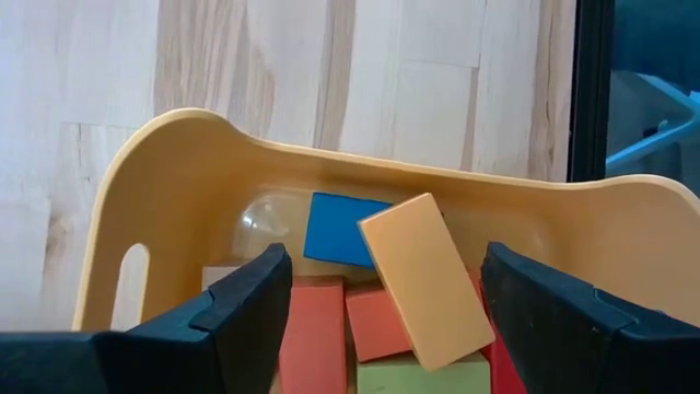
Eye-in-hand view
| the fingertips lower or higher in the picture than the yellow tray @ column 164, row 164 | lower |
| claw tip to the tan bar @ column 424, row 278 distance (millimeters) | 38 |
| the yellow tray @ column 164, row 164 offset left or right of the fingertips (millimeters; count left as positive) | +78 |
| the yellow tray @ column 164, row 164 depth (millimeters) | 127 |
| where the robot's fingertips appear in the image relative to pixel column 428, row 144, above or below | below |
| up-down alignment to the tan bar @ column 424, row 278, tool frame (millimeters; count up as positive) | -22 |
